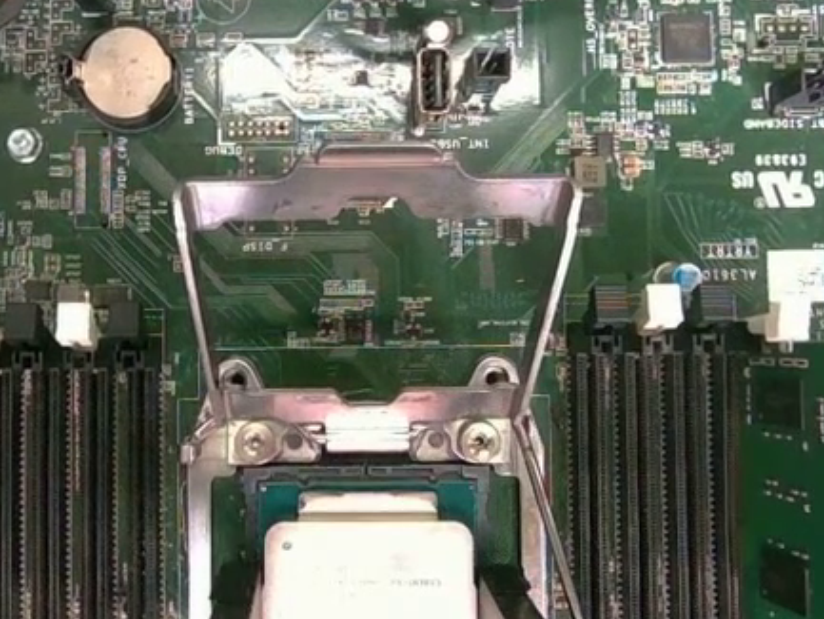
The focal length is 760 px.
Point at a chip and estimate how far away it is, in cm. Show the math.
Location: (684, 29)
Edges: (661, 38), (712, 38)
Size in the image = 712 - 661 = 51 px
Physical size ≈ 1.1 cm
Depth = focal length × physical size / size in the image = 760 × 1.1 / 51 = 16.4 cm
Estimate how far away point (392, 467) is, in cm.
15.6
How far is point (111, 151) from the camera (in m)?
0.17
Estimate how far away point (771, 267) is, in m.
0.16
